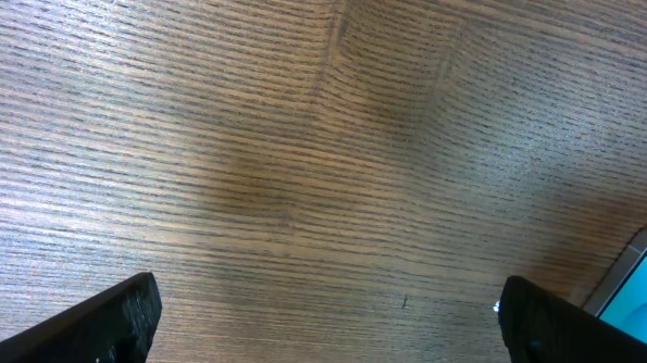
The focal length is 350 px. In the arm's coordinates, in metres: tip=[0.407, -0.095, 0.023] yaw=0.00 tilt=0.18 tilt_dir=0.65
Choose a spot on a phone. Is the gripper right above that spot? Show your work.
Phone: pixel (635, 301)
Where the gripper would land: (318, 227)
Error right in the picture ≈ 0.140 m
Error up in the picture ≈ -0.043 m
Picture right, in the arm's axes = (cos(yaw), sin(yaw)) = (cos(0.00), sin(0.00)) = (1.000, 0.000)
Picture up, in the arm's axes = (-sin(yaw), cos(yaw)) = (0.000, 1.000)
Move = error right × picture right + error up × picture up = 0.140 × (1.000, 0.000) + (-0.043) × (0.000, 1.000) = (0.140, -0.043) m
Goal = tip + move = (0.407, -0.095) + (0.140, -0.043) = (0.547, -0.138) m
Length of the move = √(0.140² + (-0.043)²) = 0.146 m
Lined up (within 0.02 m)? 0.146 ≥ 0.02, so no
